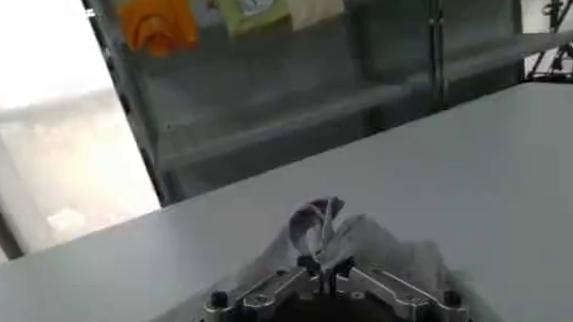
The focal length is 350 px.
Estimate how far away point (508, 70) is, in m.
1.917
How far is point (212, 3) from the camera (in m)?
0.991
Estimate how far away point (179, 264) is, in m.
0.380
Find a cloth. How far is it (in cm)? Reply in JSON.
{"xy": [156, 16], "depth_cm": 91.1}
